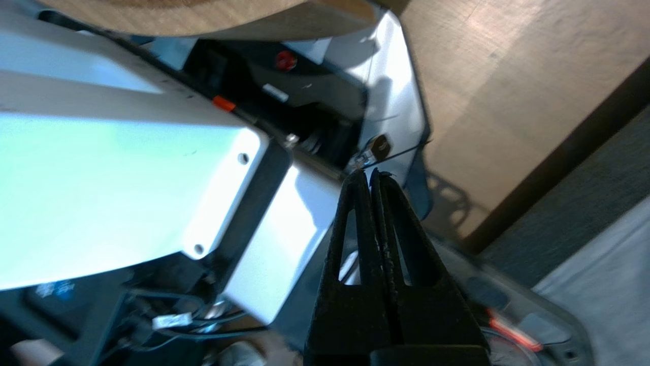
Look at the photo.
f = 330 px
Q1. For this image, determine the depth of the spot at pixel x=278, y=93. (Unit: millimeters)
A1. 552 millimeters.

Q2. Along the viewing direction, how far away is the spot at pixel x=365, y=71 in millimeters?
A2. 505 millimeters.

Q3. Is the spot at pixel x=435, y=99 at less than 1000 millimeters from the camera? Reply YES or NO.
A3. YES.

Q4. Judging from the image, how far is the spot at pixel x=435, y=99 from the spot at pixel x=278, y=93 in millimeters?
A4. 333 millimeters.

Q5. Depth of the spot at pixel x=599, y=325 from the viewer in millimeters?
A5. 399 millimeters.

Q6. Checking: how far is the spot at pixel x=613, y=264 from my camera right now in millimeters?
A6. 399 millimeters.

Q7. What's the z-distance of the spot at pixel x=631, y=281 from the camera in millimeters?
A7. 387 millimeters.

